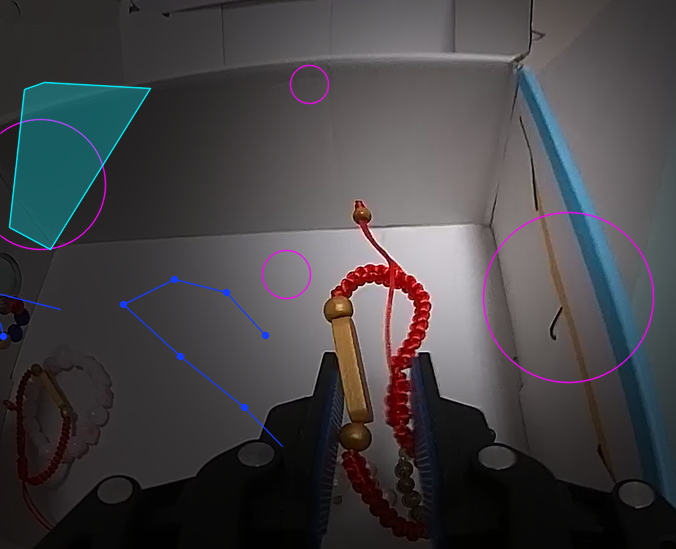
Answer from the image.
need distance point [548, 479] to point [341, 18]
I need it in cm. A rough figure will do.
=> 43
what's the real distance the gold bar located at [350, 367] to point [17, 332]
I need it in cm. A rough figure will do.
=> 21
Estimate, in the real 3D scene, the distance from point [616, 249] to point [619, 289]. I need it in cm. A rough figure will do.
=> 17
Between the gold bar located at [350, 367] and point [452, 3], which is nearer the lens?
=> gold bar located at [350, 367]
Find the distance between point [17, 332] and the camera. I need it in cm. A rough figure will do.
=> 21
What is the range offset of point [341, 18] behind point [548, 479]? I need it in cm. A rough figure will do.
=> 32
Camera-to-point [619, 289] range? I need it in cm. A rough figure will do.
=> 12
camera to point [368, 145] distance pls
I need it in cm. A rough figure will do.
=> 24
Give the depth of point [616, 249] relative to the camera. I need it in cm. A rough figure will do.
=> 26
